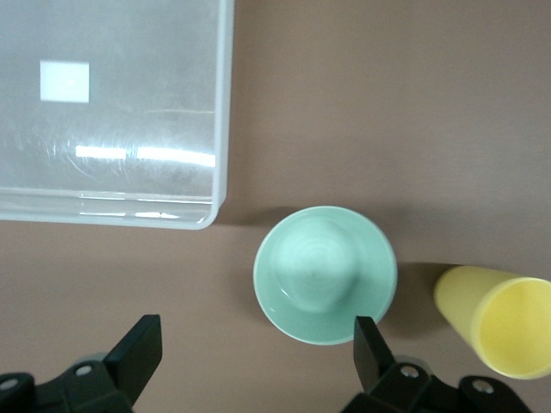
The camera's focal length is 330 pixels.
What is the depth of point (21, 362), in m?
0.33
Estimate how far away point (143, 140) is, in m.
0.32
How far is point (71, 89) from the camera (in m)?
0.31
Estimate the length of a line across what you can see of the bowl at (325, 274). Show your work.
Physical size ≈ 12.1 cm
Opposite edges: (266, 315), (382, 233)
Size in pixels = √((382 − 266)² + (315 − 233)²) = 142 px
